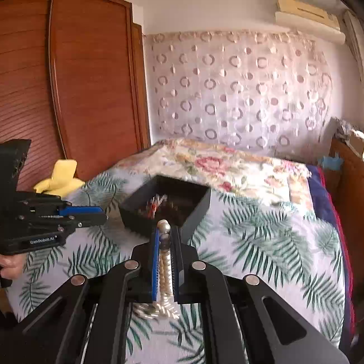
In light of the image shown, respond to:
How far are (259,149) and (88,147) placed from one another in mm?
1847

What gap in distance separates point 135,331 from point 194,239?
18.1 cm

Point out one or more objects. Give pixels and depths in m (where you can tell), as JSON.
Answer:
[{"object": "cream pearl necklace", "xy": [165, 269]}, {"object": "wooden wardrobe", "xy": [40, 92], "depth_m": 0.583}]

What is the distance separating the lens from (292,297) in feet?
0.561

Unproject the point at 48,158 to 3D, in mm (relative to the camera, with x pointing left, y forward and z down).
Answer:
(738, 747, -141)

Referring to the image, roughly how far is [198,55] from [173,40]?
40.0 cm

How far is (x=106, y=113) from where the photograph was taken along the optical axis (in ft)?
3.469

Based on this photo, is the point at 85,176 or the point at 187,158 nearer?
the point at 85,176

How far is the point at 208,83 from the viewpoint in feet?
5.943

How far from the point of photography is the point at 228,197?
39.1 cm

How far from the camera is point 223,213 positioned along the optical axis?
1.129 ft

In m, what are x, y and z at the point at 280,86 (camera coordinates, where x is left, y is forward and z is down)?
(-1.121, 1.475, -1.061)

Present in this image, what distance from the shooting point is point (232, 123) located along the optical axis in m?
1.945

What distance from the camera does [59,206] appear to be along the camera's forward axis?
0.187m

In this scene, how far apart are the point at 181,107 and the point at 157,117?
40.5 cm

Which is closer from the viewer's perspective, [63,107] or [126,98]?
[63,107]

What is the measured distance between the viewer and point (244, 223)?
31.5 cm

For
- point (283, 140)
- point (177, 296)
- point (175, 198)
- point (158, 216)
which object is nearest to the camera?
point (177, 296)
